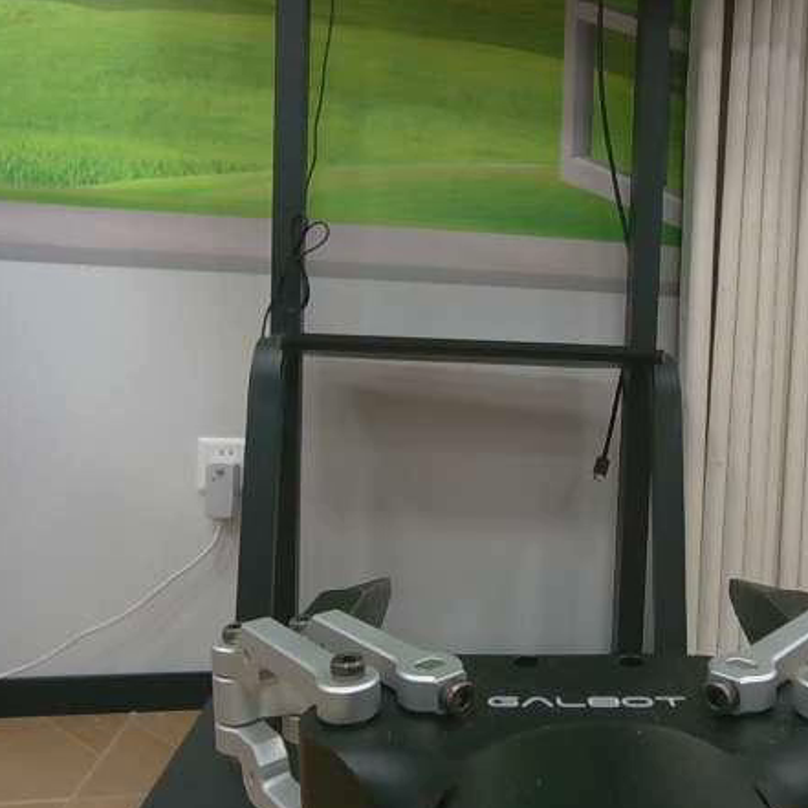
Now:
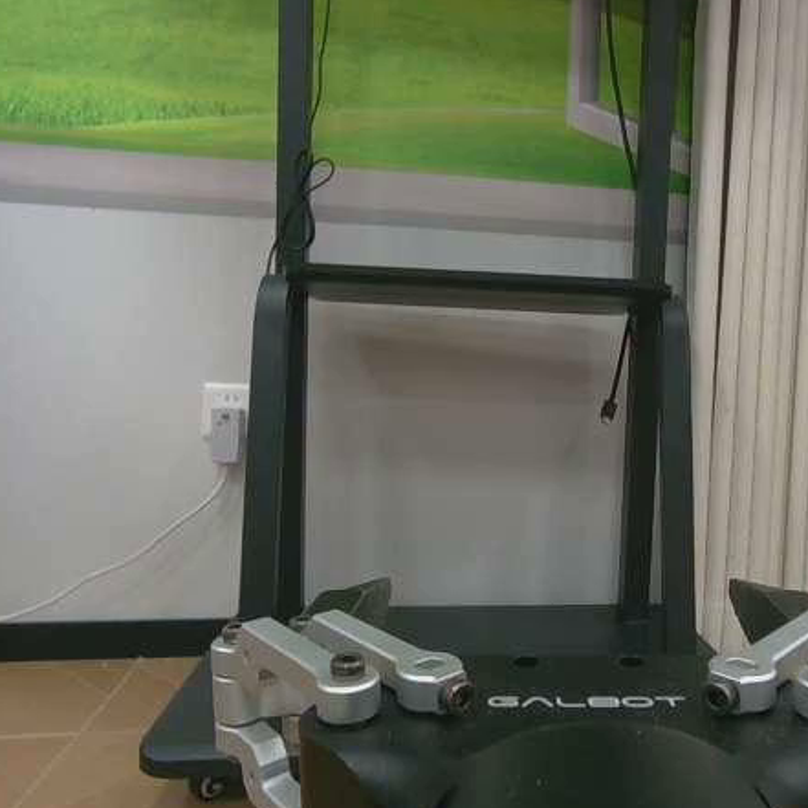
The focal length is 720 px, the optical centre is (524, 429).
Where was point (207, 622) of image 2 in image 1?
[202, 674]
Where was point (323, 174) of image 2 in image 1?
[318, 238]
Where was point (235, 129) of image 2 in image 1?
[231, 186]
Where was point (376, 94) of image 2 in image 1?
[371, 151]
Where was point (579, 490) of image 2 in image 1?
[574, 539]
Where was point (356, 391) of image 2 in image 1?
[351, 443]
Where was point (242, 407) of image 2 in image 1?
[237, 462]
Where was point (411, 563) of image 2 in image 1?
[406, 614]
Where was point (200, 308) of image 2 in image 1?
[196, 363]
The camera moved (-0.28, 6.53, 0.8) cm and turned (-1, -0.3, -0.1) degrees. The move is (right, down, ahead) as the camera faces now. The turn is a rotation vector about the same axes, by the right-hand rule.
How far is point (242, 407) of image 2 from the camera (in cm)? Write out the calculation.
In image 1: (237, 462)
Lens distortion: small
With the camera's turn undone = (237, 462) rotated by (1, 0.3, 0.1) degrees = (241, 449)
Shift in y = 449 - 407 = 42 px
Pixels from centre = 449 - 429 = 20 px
Depth = (focal length * move down - pixels from centre * move ahead) / shift = (720 * 6.53 - 20 * 0.8) / 42 = (4701.6 - 16) / 42 = 4685.6 / 42 = 111.6 cm
